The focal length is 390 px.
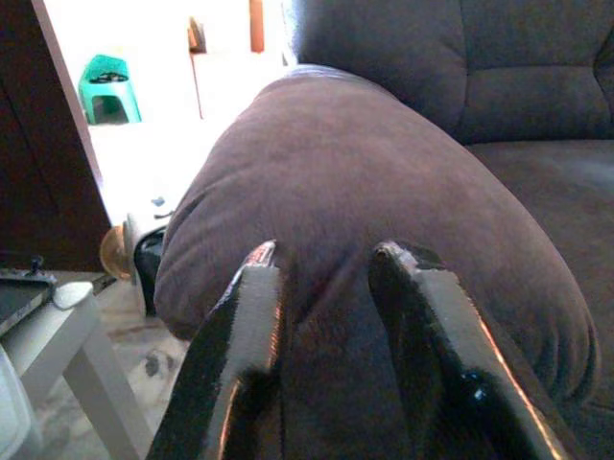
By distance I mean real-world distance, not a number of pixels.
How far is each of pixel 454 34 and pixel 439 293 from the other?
646 millimetres

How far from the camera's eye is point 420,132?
0.905 ft

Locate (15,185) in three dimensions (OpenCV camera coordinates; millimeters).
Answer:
(-727, -103, 930)

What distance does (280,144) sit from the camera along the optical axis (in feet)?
0.753

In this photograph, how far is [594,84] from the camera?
64.1cm

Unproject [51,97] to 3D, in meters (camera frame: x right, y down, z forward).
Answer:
(-0.564, -0.281, 0.820)

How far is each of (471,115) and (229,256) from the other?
1.909 feet

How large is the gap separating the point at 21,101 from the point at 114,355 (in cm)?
65.3

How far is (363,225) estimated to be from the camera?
0.171 metres

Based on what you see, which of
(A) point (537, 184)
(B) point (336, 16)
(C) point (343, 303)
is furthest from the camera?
(B) point (336, 16)

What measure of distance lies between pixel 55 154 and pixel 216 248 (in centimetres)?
91.6

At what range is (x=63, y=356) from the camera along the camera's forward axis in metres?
0.427

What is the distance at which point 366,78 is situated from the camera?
60.8 centimetres

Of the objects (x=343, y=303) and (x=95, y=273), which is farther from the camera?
(x=95, y=273)

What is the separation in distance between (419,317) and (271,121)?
0.741ft

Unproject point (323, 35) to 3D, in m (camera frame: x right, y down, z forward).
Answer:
(0.016, -0.303, 0.606)

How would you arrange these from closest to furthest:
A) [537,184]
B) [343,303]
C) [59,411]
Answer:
[343,303] < [537,184] < [59,411]

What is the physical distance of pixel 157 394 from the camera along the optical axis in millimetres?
732

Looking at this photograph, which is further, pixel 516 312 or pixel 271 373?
pixel 516 312

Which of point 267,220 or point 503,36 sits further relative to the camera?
point 503,36

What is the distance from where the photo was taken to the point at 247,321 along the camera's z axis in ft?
0.207

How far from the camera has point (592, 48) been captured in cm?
63.1

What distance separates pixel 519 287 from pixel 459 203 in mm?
48
